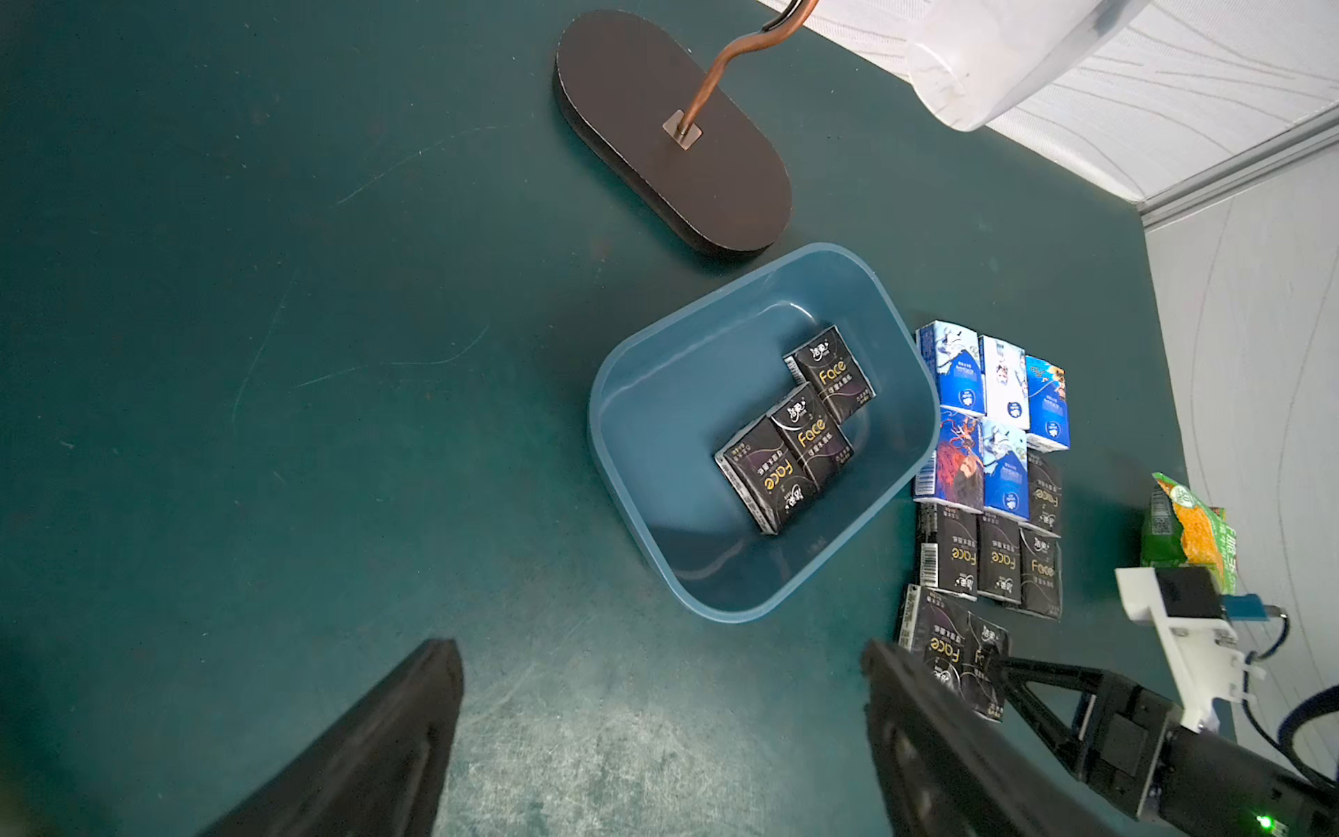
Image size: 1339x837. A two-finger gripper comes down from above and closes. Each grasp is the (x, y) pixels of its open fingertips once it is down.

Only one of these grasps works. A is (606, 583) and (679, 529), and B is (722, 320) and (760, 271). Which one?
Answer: A

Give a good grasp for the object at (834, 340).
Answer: [[715, 278], [744, 326]]

